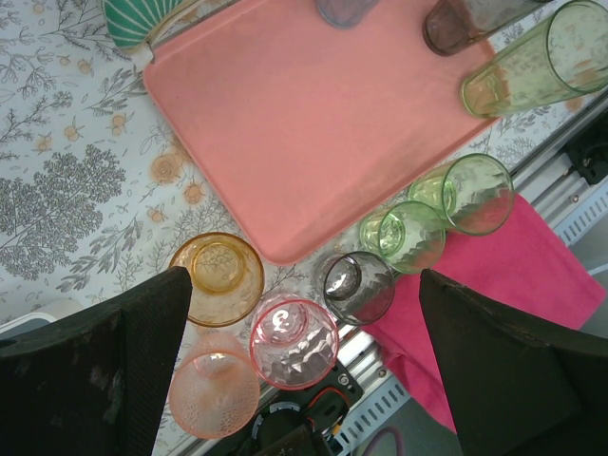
To reach the magenta cloth @ (x=520, y=265), does the salmon-pink tray @ (x=307, y=119) need to go left or right, judging by the image? Answer: Right
To get the magenta cloth @ (x=520, y=265) to the salmon-pink tray @ (x=307, y=119), which way does it have to go in the frame: down or up? Answer: Up
If we drive the gripper forward 100 millimetres, do the fingertips go past the point where they'd be even with the salmon-pink tray @ (x=307, y=119)? Answer: No
